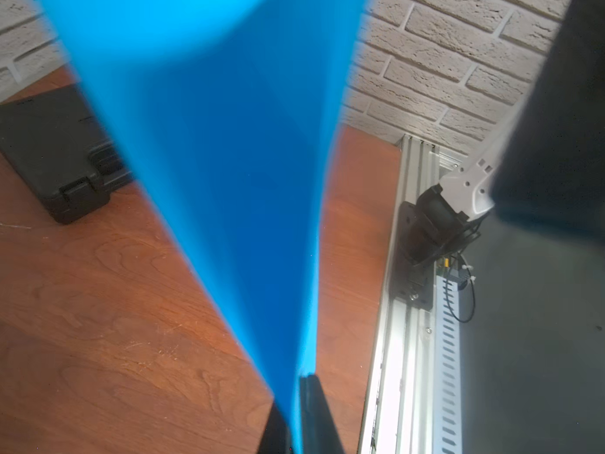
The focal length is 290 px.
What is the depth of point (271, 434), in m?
0.070
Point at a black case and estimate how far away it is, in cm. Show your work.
Pixel: (46, 147)
Edges: (25, 98), (93, 211)
Apparent size = sqrt((93 - 25)^2 + (211 - 98)^2) = 132 px
Real size ≈ 19.4 cm
Depth = focal length * real size / apparent size = 290 * 19.4 / 132 = 42.6 cm
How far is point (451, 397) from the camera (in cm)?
41.4
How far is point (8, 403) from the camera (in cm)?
29.9
